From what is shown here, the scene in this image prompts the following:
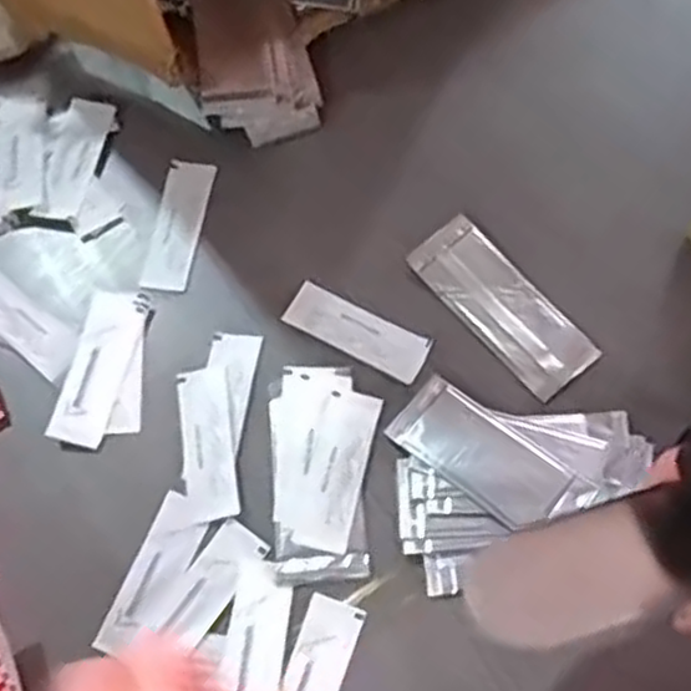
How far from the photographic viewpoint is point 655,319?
0.504m

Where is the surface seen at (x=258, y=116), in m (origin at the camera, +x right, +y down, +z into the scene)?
(-0.057, -0.150, 0.570)

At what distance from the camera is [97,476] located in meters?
0.495

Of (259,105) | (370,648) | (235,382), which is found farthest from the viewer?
(259,105)

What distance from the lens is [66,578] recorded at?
1.551ft

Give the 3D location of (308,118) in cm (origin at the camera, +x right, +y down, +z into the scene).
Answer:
(-2.4, -14.9, 57.3)

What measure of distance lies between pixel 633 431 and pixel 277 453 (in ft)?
0.661

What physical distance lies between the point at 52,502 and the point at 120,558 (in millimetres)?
53

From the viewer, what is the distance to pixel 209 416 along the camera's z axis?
500 mm

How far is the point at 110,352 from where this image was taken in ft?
1.700

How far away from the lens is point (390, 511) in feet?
1.546

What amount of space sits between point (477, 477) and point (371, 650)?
10.9 centimetres

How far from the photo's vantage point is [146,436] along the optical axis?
501 mm

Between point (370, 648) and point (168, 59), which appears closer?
point (370, 648)

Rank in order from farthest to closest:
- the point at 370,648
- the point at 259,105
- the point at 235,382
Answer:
the point at 259,105 > the point at 235,382 > the point at 370,648

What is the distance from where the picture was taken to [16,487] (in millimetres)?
495

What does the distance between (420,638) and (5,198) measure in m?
0.382

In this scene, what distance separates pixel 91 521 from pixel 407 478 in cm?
18.1

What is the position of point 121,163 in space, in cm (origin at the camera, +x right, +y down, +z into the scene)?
(-14.8, -12.0, 57.9)

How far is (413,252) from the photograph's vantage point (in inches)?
20.90

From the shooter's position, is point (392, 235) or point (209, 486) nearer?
point (209, 486)

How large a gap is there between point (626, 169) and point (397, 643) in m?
0.332

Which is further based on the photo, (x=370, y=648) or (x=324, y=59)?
(x=324, y=59)
